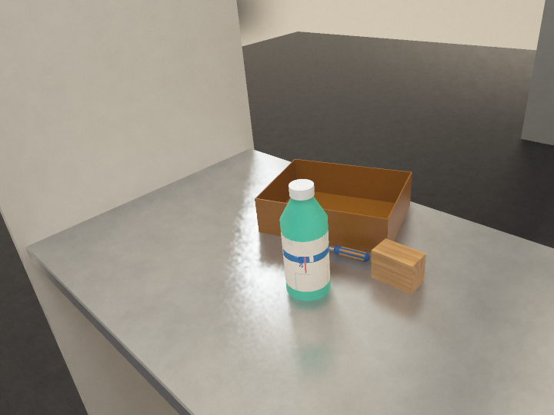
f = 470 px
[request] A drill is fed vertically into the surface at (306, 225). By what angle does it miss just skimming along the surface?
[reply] 29 degrees
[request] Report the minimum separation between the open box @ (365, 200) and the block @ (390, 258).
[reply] 0.021 metres
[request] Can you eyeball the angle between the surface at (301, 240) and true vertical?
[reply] 0 degrees
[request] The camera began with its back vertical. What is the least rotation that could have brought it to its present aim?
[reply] 29 degrees
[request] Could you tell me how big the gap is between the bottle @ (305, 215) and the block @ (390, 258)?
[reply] 0.056 metres
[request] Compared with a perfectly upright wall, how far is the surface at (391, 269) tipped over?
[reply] 0 degrees
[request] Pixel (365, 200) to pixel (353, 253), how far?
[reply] 0.173 metres
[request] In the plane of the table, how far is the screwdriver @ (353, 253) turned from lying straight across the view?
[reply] 31 degrees
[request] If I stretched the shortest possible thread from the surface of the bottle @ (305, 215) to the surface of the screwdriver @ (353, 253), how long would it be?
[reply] 0.047 metres
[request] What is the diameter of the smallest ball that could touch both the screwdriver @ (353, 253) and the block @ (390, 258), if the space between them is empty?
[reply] 0.020 metres
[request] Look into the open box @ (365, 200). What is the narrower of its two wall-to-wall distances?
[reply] 0.151 metres
